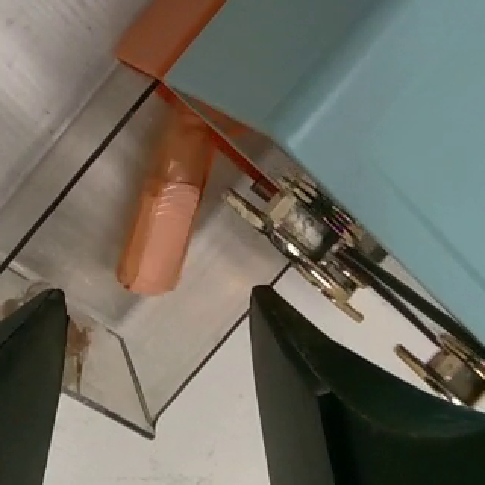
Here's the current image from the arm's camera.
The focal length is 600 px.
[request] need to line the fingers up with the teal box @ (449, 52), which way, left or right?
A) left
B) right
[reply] B
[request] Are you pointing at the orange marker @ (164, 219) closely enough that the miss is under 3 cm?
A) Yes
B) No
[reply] B
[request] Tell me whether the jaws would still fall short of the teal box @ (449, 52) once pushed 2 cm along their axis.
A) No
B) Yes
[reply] A
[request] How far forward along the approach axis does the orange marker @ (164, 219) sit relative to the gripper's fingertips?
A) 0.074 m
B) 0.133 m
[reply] A
